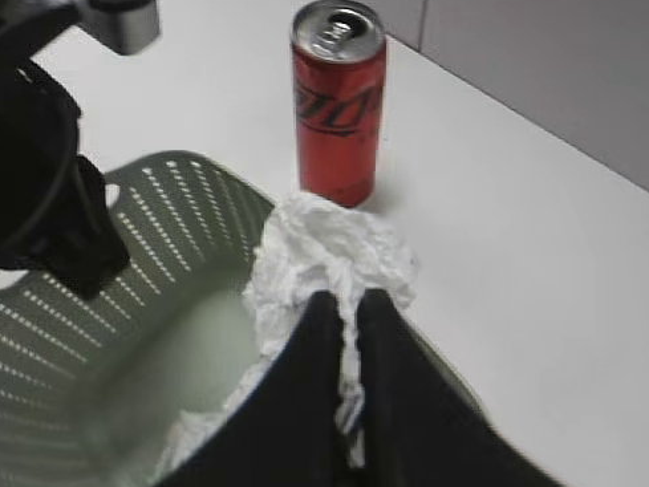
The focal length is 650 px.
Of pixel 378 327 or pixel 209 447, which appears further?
pixel 378 327

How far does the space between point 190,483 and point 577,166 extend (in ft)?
1.465

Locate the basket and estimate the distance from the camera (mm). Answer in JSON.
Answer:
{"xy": [48, 353], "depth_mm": 378}

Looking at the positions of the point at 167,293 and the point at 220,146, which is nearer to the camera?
the point at 167,293

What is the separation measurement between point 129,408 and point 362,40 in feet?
0.802

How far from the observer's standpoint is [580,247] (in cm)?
42.3

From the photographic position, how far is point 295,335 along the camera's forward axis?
102mm

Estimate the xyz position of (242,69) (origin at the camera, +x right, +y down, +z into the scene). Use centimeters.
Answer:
(-6.7, -14.3, 53.2)

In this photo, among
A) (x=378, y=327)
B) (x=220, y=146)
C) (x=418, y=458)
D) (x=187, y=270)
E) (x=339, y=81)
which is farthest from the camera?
(x=220, y=146)

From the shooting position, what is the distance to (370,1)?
0.551m

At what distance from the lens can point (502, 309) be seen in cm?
40.2

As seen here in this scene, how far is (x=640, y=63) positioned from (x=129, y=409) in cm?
37.7

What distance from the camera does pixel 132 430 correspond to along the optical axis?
374mm

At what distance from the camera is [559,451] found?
1.168ft

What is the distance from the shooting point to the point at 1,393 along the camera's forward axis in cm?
35.4

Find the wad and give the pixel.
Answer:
(328, 264)

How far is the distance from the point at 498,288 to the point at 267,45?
0.940 ft

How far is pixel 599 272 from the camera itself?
412 millimetres

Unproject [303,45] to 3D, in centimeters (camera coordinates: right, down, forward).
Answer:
(-1.2, -10.8, 35.3)
